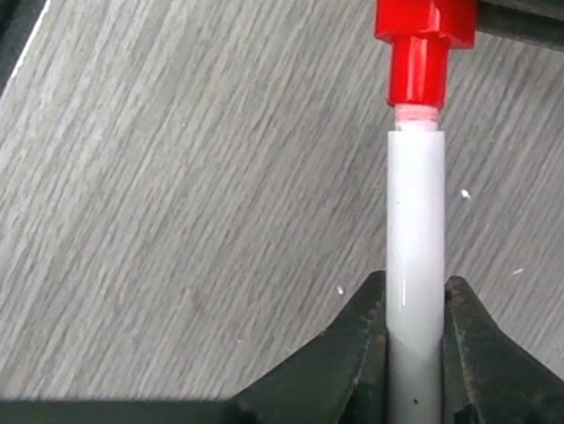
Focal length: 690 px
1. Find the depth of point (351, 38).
About 19.5 centimeters.
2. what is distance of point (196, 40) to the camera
About 19.4 centimeters.
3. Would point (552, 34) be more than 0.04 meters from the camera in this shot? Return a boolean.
True
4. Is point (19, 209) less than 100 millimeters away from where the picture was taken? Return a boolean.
False
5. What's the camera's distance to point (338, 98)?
About 20.0 centimeters.
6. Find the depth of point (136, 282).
About 21.1 centimeters.
